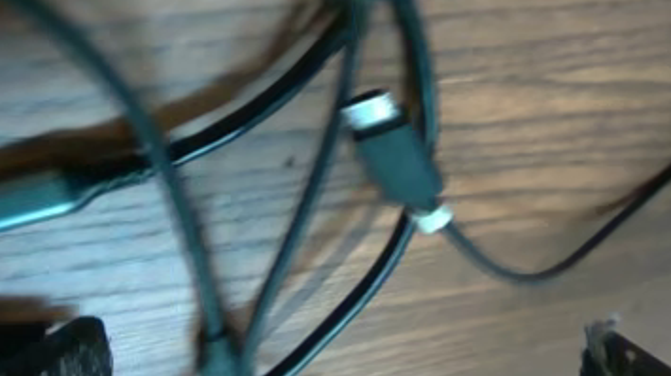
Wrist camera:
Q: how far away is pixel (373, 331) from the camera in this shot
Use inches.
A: roughly 7.5 inches
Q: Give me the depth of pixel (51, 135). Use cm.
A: roughly 12.1 centimetres
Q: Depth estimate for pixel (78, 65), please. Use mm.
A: roughly 116 millimetres
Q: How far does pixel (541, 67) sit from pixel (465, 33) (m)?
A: roughly 0.027 metres
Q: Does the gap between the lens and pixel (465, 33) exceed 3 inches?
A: yes
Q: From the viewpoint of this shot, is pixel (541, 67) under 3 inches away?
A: no
